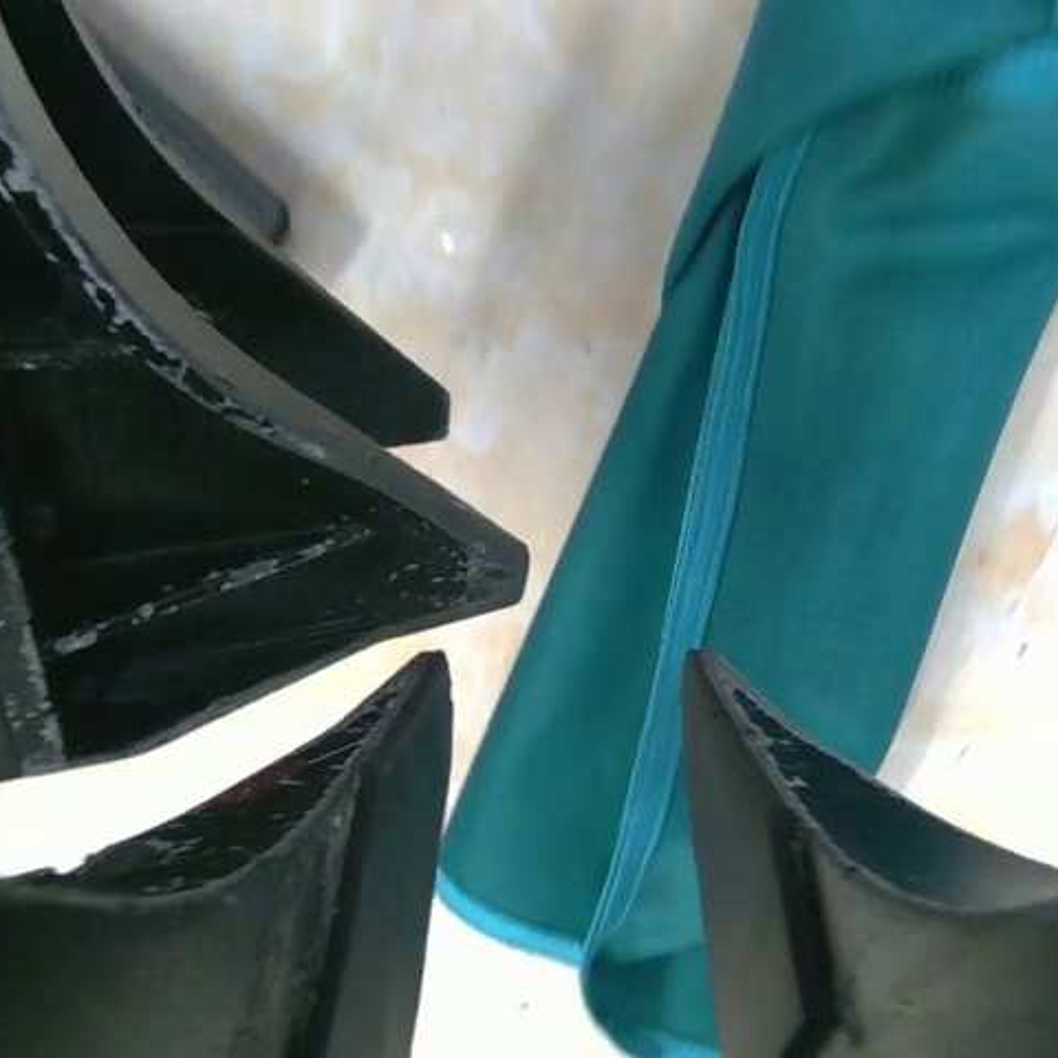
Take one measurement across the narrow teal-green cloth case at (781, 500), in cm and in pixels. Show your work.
Actual size ~ 8.2 cm
Endpoints: (611, 436), (951, 565)
Size in the image = sqrt((951 - 611)**2 + (565 - 436)**2) = 364 px
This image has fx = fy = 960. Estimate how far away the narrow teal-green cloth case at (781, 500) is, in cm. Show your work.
Depth = focal length * actual size / size in the image = 960 * 8.2 / 364 = 21.6 cm
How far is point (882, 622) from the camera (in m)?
0.216
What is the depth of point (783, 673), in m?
0.222
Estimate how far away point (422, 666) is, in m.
0.132
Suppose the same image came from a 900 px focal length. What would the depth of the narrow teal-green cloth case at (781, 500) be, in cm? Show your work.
Depth = focal length * actual size / size in the image = 900 * 8.2 / 364 = 20.3 cm
